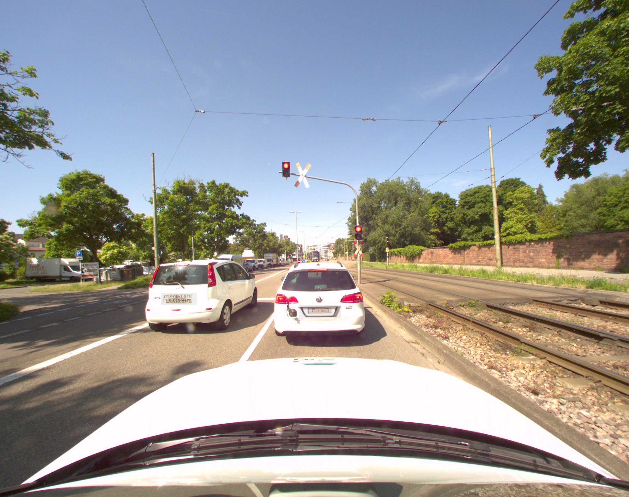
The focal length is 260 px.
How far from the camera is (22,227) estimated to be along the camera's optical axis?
19.9 metres

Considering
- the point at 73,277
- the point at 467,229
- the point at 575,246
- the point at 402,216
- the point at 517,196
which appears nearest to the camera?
the point at 575,246

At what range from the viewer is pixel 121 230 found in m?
26.3

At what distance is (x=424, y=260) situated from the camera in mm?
35525

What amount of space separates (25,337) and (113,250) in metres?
52.1

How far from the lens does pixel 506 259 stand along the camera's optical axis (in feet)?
66.8

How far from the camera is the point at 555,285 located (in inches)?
377

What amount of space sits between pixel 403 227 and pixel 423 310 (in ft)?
149

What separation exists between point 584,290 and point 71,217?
31763 millimetres

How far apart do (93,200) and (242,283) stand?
21.8 metres

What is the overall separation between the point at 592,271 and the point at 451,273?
6244mm

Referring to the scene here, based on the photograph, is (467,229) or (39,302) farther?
(467,229)

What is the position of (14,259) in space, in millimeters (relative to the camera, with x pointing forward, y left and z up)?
(29645, 34178, -1210)

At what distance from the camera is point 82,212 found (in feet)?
69.8

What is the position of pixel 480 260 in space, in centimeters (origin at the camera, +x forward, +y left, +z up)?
(2351, -1464, -108)

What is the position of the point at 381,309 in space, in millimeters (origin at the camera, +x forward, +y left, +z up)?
(7301, -1865, -1684)

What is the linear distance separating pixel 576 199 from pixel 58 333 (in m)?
88.2

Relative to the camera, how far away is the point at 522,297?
7.97 m

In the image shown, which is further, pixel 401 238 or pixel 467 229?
pixel 467 229

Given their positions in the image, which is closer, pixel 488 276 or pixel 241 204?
pixel 488 276

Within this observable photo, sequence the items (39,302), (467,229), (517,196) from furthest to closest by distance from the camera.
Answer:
(467,229), (517,196), (39,302)

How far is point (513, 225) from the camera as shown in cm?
6768

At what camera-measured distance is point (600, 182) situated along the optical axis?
2372 inches
